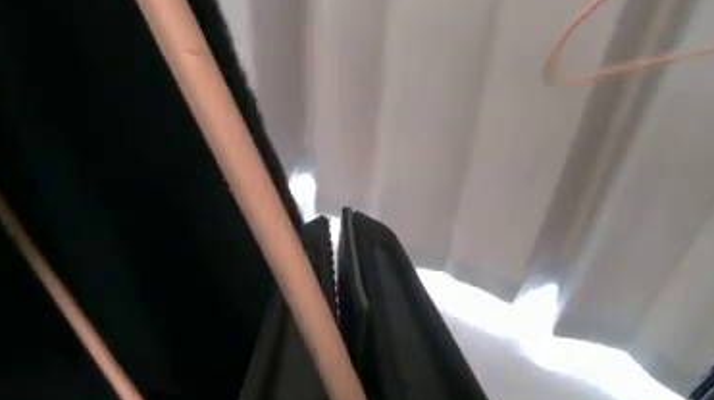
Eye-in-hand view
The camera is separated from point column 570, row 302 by 127.1 centimetres.
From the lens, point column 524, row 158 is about 115.0 centimetres away.
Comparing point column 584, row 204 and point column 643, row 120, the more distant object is point column 584, row 204.
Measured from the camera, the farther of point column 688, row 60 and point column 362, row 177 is point column 362, row 177.
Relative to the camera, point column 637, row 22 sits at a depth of 90.9 centimetres.
